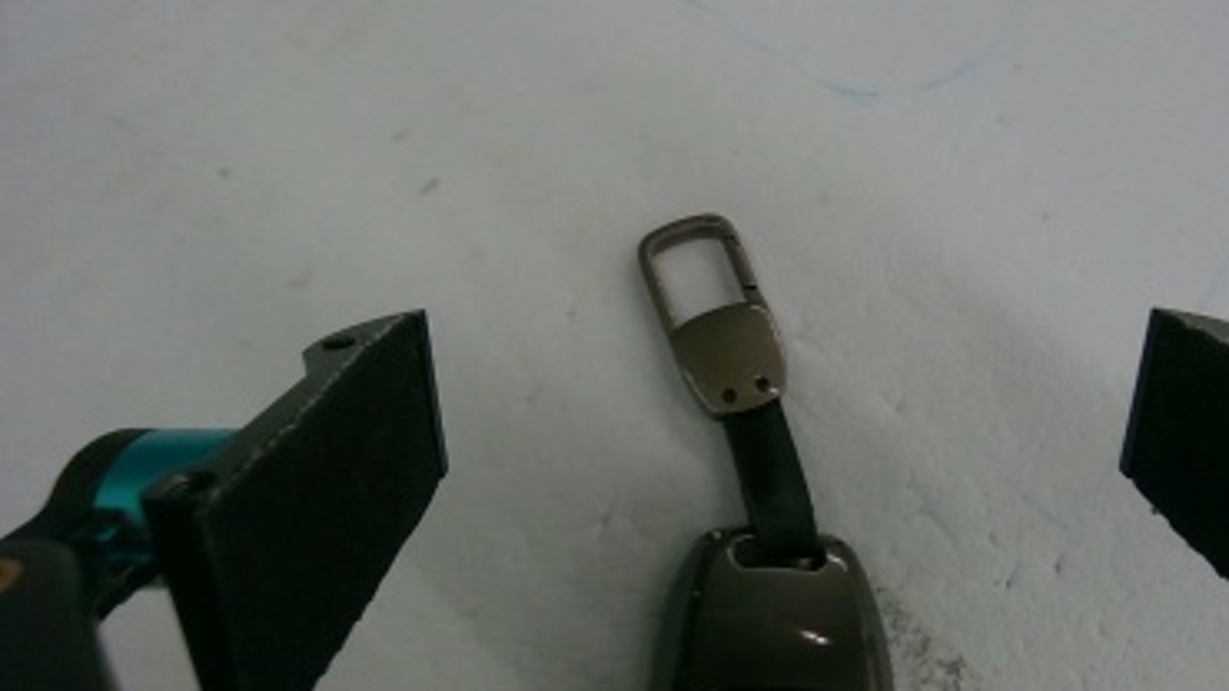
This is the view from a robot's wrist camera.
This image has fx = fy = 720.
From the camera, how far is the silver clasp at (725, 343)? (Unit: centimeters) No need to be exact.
The silver clasp at (725, 343) sits about 14 cm away.

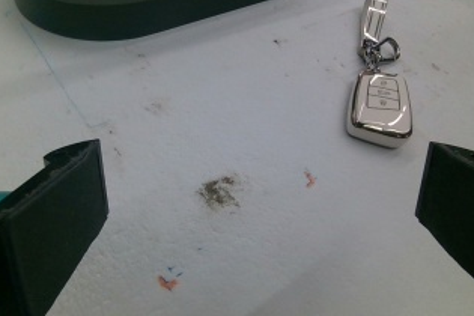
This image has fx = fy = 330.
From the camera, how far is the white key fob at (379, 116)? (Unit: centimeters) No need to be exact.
The white key fob at (379, 116) sits about 22 cm away.

